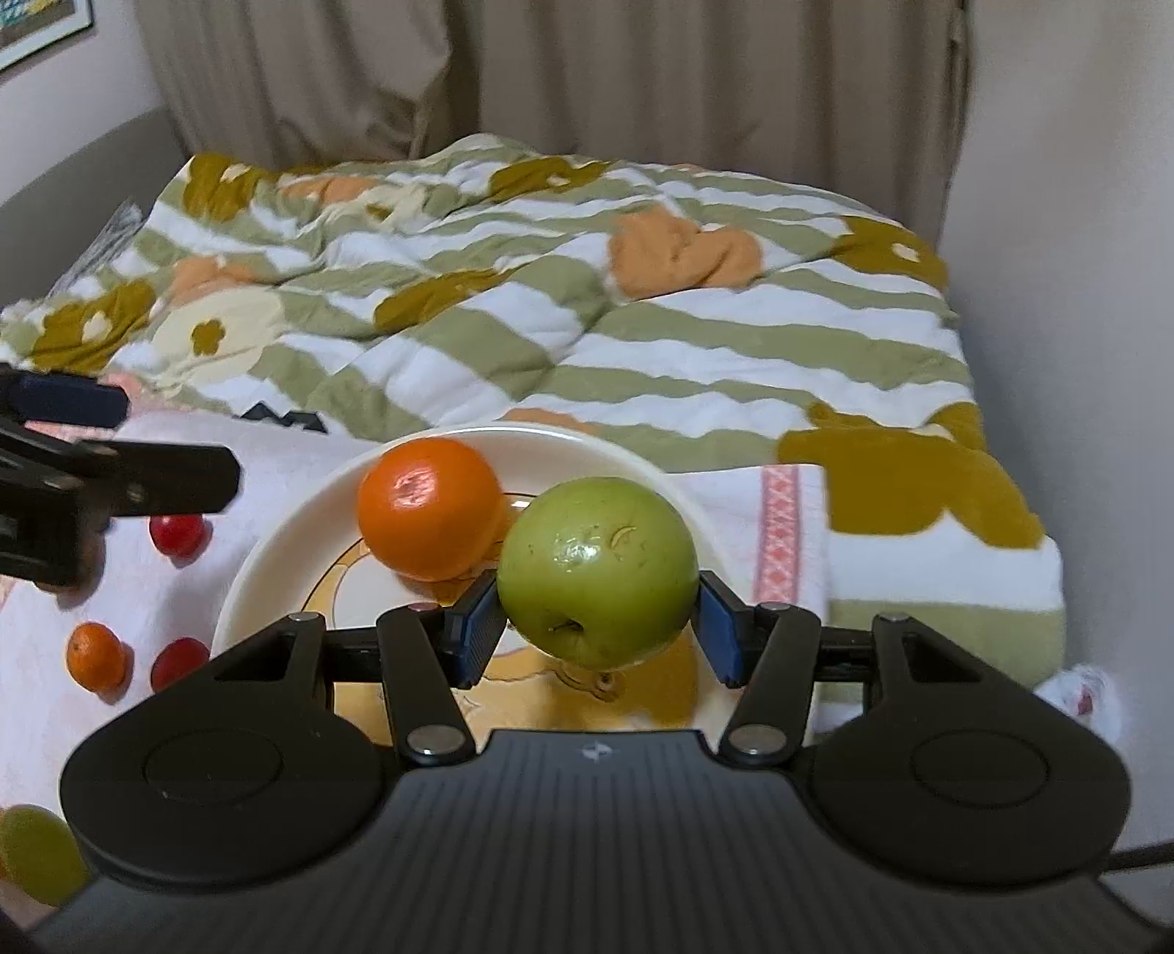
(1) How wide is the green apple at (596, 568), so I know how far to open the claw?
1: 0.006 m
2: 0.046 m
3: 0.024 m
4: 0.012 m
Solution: 2
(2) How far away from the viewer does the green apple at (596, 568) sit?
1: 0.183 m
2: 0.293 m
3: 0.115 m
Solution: 3
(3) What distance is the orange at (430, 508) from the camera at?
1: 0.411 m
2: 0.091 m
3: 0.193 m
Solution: 3
